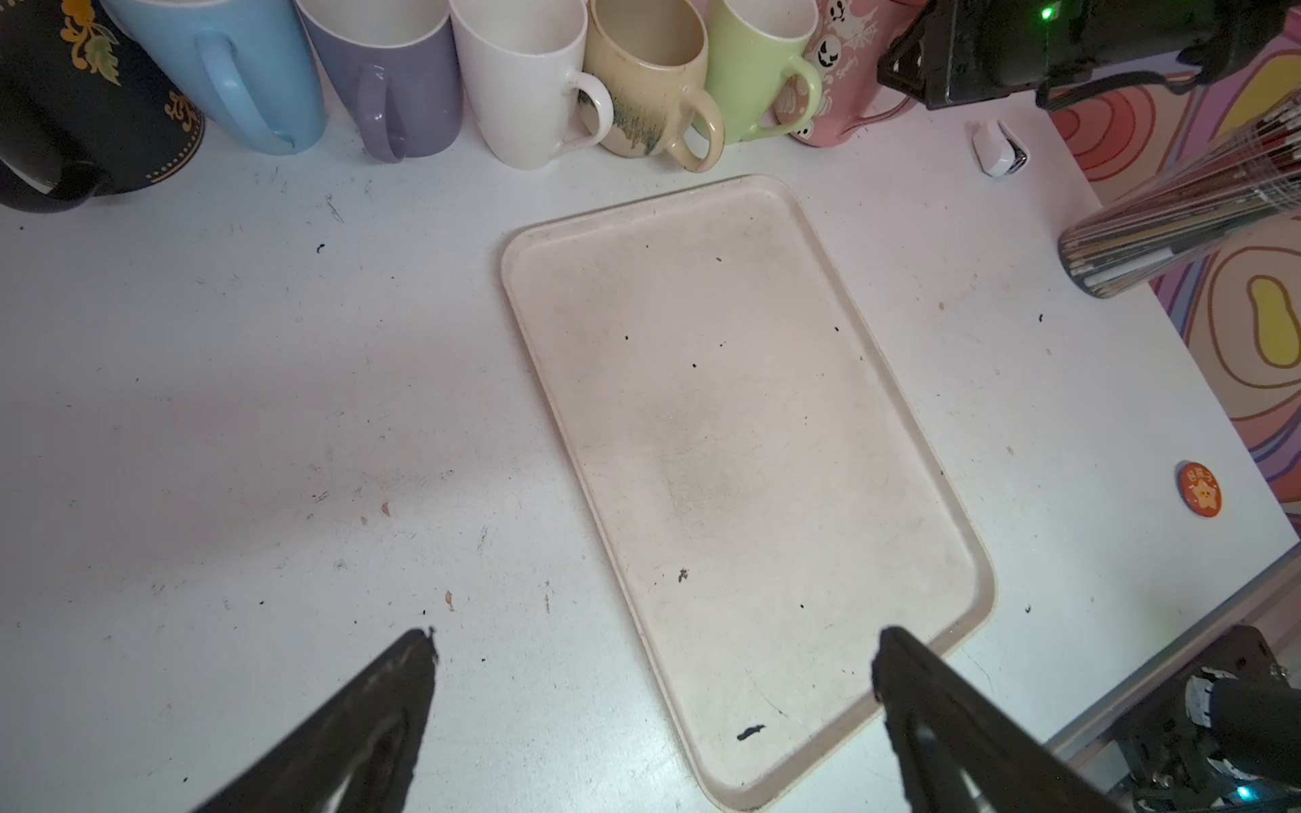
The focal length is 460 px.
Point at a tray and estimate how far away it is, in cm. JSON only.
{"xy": [788, 534], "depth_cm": 32.8}
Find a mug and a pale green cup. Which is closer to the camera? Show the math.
Mug: at (386, 49), depth ≈ 26.1 cm
Pale green cup: at (770, 40), depth ≈ 32.4 cm
Depths: 26.1 < 32.4
Answer: mug
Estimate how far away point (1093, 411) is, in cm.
44.3
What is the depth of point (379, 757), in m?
0.080
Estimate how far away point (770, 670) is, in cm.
29.8
